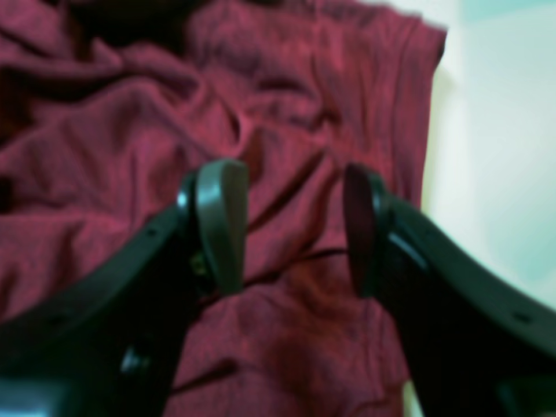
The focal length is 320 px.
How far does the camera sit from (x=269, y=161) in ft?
0.551

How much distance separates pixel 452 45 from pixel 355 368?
20.0cm

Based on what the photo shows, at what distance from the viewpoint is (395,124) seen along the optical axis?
0.585 feet

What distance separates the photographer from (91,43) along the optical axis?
0.562 ft

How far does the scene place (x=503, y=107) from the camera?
0.627ft

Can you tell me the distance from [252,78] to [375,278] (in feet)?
0.445

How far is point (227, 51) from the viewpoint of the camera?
0.177 meters

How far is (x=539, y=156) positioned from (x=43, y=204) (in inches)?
10.99

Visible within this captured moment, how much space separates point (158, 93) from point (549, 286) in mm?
244

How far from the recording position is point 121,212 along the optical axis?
0.160 metres

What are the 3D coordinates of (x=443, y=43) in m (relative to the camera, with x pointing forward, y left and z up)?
(0.190, -0.102, 0.102)

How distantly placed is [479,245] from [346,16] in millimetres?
156

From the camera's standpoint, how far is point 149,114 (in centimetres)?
16.8

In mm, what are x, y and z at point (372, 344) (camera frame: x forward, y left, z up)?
(158, -48, -69)

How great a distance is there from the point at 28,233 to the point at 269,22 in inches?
6.35

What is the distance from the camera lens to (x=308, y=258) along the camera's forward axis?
6.49 inches

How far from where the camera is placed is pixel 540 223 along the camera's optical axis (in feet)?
0.594

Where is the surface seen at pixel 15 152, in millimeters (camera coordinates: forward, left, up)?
(154, 123, 26)
